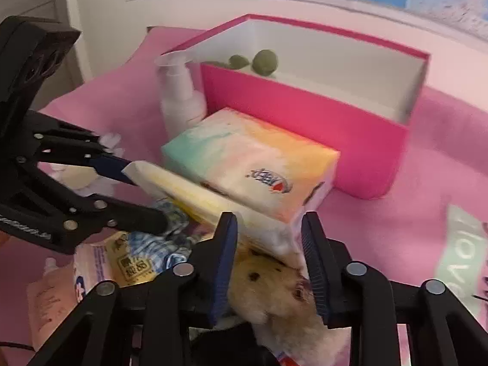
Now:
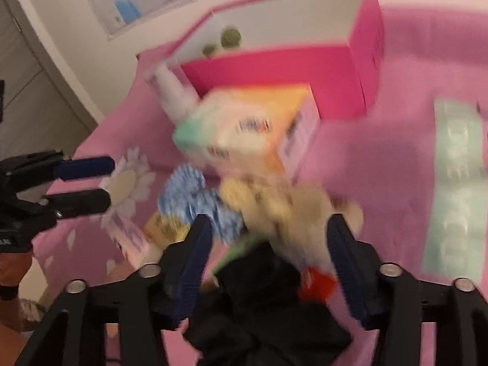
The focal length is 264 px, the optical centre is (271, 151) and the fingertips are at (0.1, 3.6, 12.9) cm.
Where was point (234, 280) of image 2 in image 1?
[204, 361]
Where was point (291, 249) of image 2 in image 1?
[277, 341]
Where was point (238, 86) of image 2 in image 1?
[256, 116]
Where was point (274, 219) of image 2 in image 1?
[268, 309]
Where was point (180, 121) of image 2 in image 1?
[177, 130]
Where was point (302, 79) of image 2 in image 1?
[334, 142]
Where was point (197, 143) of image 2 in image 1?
[192, 168]
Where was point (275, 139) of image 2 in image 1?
[292, 206]
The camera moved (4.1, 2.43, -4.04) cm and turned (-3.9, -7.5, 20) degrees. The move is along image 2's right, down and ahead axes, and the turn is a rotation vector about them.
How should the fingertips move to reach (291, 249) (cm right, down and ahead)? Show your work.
In image 1: (277, 341)
Lens distortion: too large to triangulate
Depth by eye: about 16.2 cm
Right of the camera: about 1.3 cm
Down from the camera: about 6.3 cm
Offset = (right, down, depth) - fingertips = (1.3, 6.3, 16.2) - (0.1, 3.6, 12.9) = (1.2, 2.7, 3.3) cm
Between the fingers? no
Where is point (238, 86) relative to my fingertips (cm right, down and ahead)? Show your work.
In image 1: (256, 116)
Lens distortion: small
Without the rotation = (256, 116) rotated by (3.9, 7.5, -20) degrees = (276, 99)
Shift in x = 276 - 238 = 38 px
Pixels from centre = 276 - 271 = 5 px
Depth = (focal length * move right - pixels from centre * move ahead) / shift = (264 * 4.1 - 5 * (-4.04)) / 38 = (1082.4 - (-20.2)) / 38 = 1102.6 / 38 = 29.0 cm
Right of the camera: about -3.7 cm
Down from the camera: about -7.3 cm
Offset = (right, down, depth) - fingertips = (-3.7, -7.3, 29.0) - (0.1, 3.6, 12.9) = (-3.8, -10.9, 16.1) cm
Between the fingers? no
